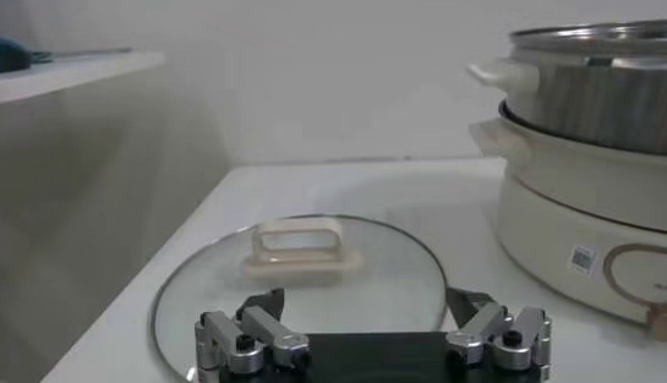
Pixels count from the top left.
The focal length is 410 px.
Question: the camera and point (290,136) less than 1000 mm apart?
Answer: Yep.

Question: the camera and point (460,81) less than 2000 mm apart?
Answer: Yep.

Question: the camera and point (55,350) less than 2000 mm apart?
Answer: Yep.

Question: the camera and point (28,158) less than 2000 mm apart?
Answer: Yep.

